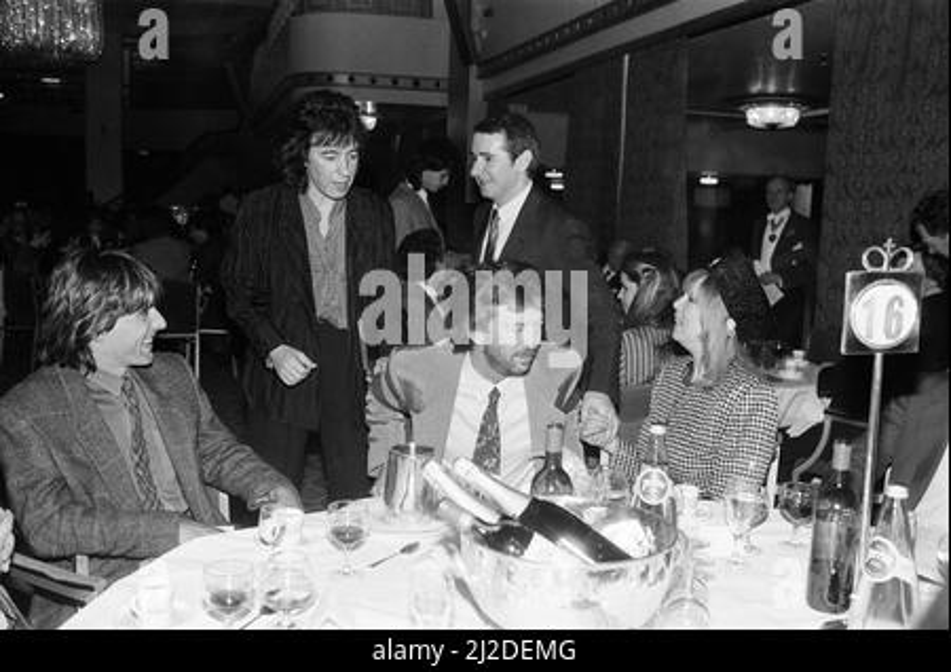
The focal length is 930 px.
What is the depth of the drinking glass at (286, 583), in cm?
139.5
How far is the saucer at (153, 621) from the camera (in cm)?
137.1
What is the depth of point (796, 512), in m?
1.818
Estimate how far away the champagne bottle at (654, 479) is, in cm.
177.5
